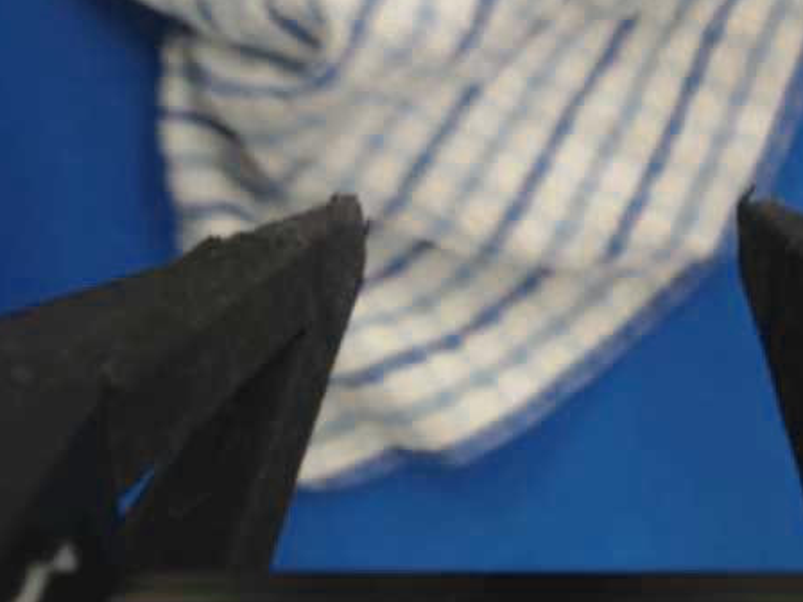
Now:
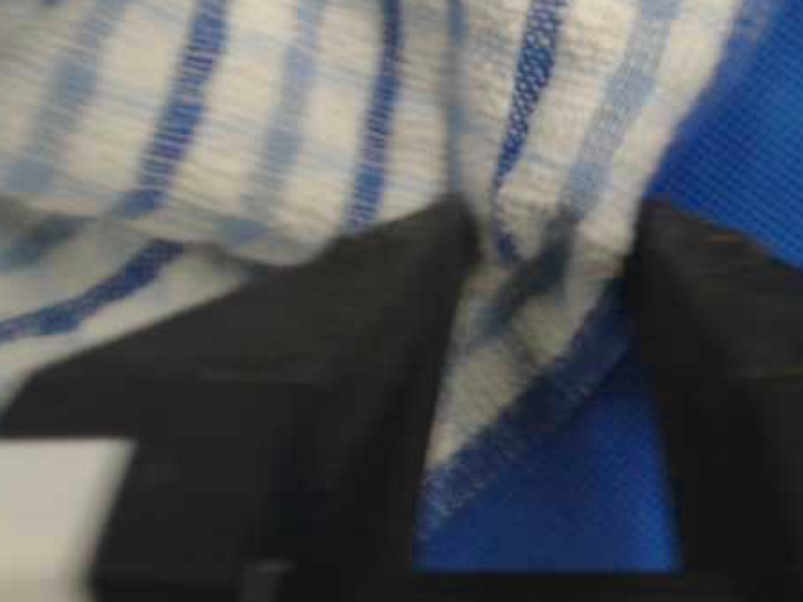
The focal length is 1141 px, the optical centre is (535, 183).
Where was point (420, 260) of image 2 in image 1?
on the gripper
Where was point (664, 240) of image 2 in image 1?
on the gripper
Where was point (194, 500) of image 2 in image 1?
on the gripper
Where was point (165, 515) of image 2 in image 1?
on the gripper
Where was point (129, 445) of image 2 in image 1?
on the gripper
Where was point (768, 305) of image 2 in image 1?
on the gripper
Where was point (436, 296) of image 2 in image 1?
on the gripper
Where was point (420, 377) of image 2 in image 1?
on the gripper
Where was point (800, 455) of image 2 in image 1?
on the gripper
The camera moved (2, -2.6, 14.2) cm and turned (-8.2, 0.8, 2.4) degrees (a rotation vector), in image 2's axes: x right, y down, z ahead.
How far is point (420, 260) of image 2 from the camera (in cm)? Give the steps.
Match in image 1: it moves with the camera, so can't triangulate
Depth by eye ~ 13.0 cm
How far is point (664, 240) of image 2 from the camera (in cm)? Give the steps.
Match in image 1: it moves with the camera, so can't triangulate
Depth by eye ~ 13.7 cm
